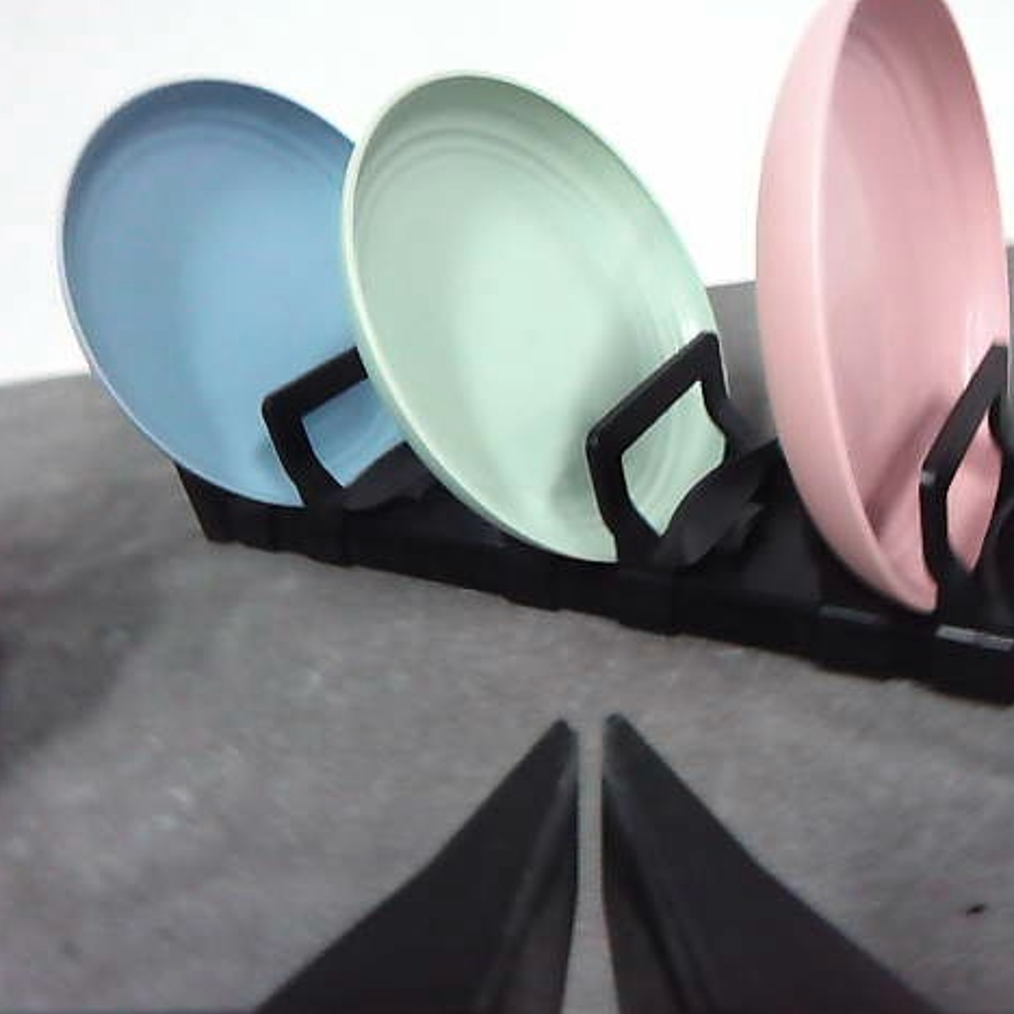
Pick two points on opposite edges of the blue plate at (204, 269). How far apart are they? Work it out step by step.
Actual size ≈ 18.4 cm
Opposite edges: (206, 81), (206, 477)
Size in pixels = 477 − 81 = 396 px
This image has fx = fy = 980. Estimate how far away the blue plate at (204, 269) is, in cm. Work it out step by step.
Depth = focal length × actual size ÷ size in pixels = 980 × 18.4 ÷ 396 = 45.5 cm
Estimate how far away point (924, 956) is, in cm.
23.8
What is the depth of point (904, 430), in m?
0.37
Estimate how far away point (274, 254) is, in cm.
48.4
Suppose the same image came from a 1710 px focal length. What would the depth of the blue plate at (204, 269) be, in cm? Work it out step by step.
Depth = focal length × actual size ÷ size in pixels = 1710 × 18.4 ÷ 396 = 79.5 cm
